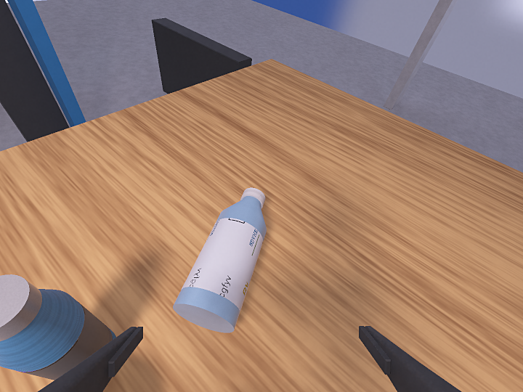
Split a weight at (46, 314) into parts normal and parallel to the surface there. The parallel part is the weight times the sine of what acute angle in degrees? 70°
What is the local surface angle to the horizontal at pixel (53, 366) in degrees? 90°
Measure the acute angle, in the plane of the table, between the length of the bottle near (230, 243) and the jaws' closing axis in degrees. 74°
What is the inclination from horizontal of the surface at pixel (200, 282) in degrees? 22°
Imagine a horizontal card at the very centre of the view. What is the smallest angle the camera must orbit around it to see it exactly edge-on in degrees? 48°
